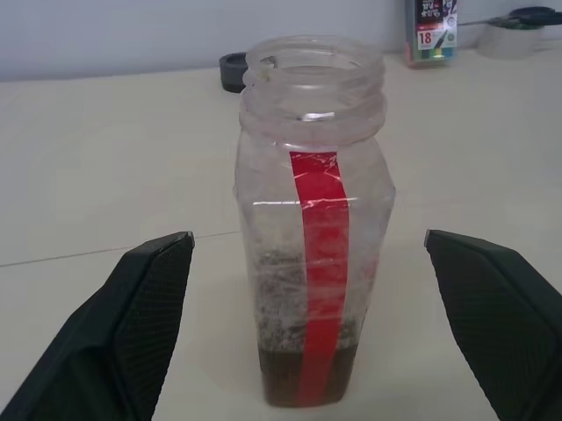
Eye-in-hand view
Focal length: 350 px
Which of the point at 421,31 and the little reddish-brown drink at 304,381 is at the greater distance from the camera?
The point at 421,31

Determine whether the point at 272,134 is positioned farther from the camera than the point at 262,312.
No

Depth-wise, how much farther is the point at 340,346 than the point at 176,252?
1.6 in

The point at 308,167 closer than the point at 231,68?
Yes

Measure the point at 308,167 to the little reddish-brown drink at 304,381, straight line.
3.9 in

